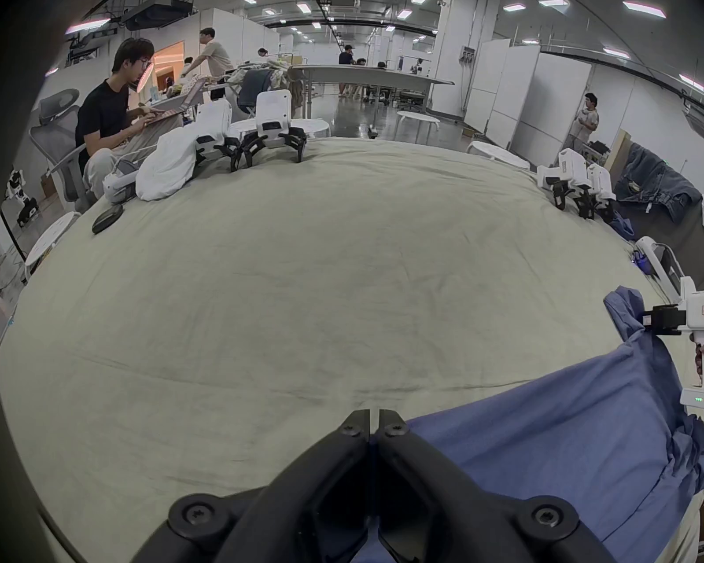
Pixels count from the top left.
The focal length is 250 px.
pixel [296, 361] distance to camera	0.204 m
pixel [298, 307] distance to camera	0.245 m
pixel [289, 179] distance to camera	0.471 m
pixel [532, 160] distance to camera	2.582 m
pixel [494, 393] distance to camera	0.184 m
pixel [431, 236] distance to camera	0.346 m
